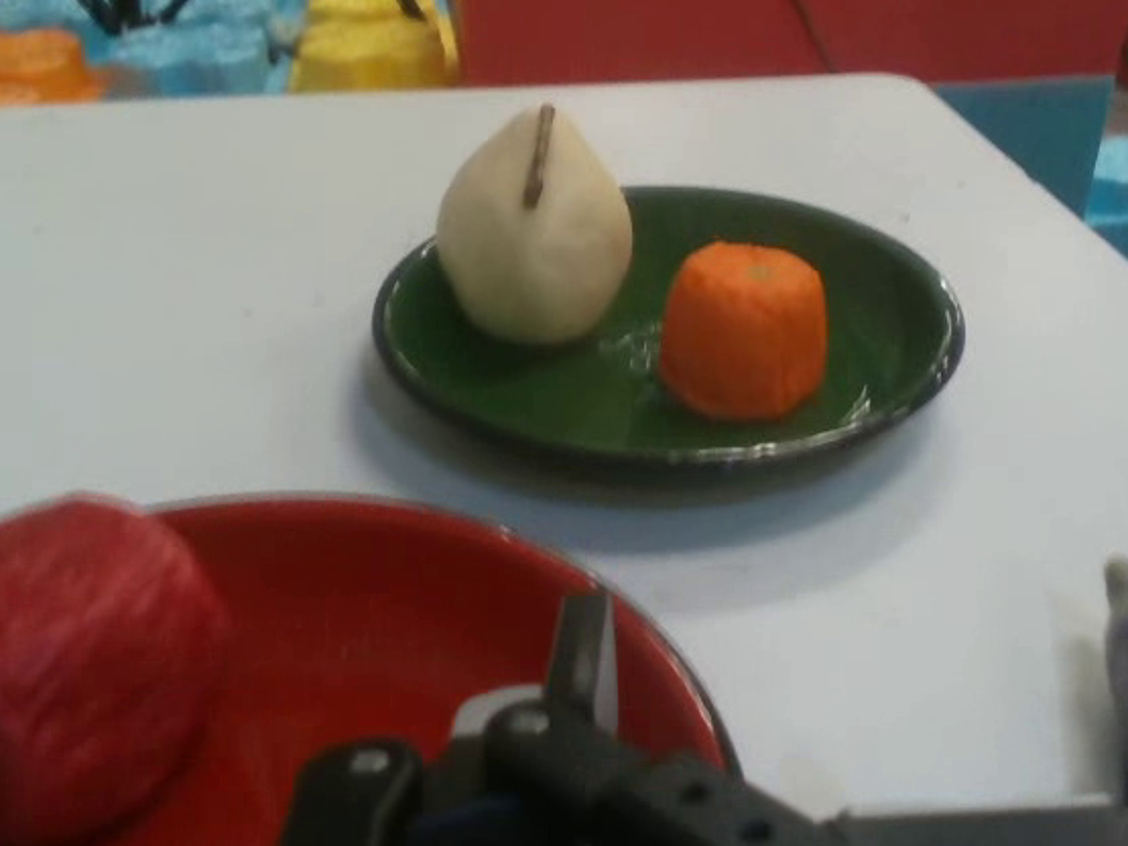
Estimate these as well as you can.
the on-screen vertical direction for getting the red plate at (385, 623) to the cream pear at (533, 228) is up
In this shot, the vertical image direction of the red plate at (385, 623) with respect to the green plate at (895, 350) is down.
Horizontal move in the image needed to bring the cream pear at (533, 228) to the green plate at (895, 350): right.
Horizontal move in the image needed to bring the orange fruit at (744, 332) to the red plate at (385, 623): left.
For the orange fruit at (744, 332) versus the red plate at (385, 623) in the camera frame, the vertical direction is up.
